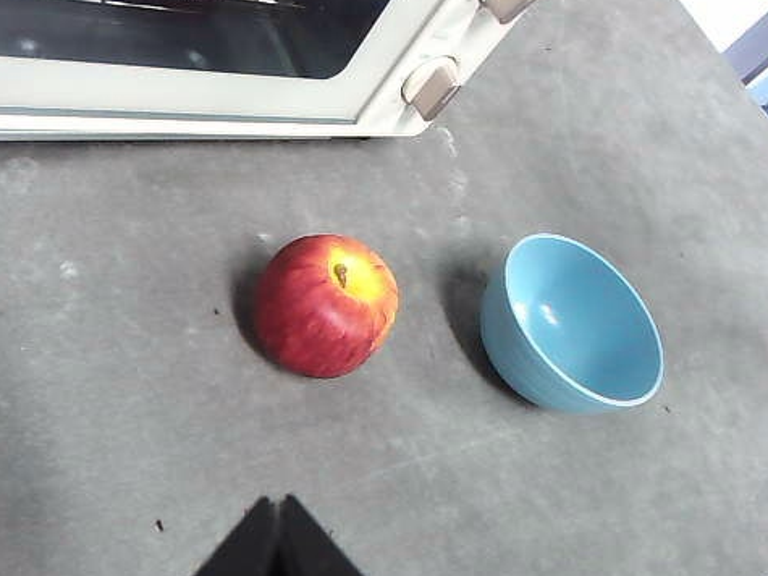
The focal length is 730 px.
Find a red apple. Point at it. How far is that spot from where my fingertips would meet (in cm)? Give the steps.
Where the fingertips would meet: at (285, 516), depth: about 12.3 cm
Red apple: at (327, 306), depth: about 36.3 cm
Ahead = object depth - fingertip depth = 36.3 - 12.3 = 24.0 cm
Right of the fingertips: about 2.3 cm
Down from the fingertips: about -4.6 cm
Straight-line distance = sqrt(ahead^2 + right^2 + down^2) = sqrt(24.0^2 + 2.3^2 + (-4.6)^2) = 24.5 cm
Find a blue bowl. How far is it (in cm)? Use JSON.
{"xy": [569, 322], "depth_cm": 51.3}
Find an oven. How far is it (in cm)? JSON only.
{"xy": [138, 33], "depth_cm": 35.5}
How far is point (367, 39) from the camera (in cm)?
41.5
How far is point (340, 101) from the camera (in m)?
0.458
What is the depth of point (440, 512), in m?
0.407
